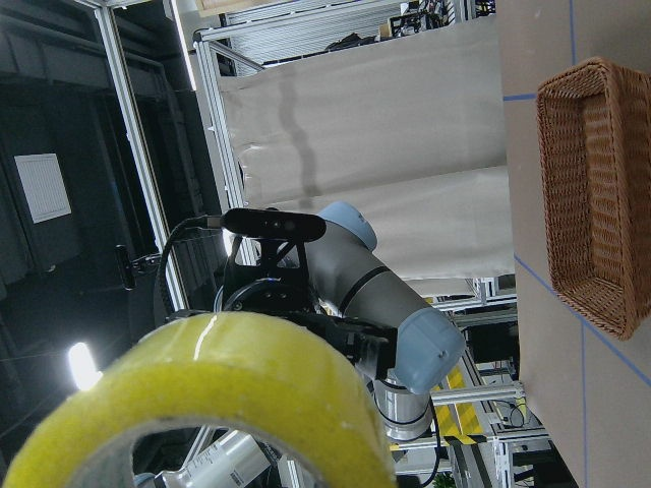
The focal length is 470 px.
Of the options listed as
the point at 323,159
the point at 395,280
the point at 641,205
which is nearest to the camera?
the point at 395,280

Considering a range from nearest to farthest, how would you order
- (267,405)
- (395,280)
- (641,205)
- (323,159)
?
(267,405) → (395,280) → (641,205) → (323,159)

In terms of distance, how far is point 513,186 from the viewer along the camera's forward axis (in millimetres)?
1147

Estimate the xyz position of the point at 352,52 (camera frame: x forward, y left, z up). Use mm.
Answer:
(1670, -95, 677)

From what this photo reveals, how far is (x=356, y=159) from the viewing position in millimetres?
1759

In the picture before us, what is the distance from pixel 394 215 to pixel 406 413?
50.54 inches

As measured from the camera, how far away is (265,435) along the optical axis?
0.109m

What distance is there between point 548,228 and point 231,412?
76.4cm

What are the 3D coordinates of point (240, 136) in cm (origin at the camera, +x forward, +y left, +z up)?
(178.2, 32.3, 40.1)

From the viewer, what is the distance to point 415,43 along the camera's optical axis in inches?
64.46

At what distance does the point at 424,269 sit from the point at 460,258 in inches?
5.48

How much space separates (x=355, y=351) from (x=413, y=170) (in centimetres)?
149.5

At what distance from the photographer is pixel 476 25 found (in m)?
1.601

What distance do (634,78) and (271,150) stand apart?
4.555 feet

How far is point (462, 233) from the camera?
175.0cm

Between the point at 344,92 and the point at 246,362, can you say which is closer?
the point at 246,362

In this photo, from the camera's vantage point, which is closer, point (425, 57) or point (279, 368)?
point (279, 368)

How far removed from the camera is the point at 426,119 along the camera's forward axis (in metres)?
1.687

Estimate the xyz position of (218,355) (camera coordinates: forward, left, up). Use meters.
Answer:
(0.116, 0.027, -0.028)

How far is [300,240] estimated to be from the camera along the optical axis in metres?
0.395

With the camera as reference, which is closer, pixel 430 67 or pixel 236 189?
pixel 430 67

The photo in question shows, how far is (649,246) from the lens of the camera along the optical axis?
0.554 metres
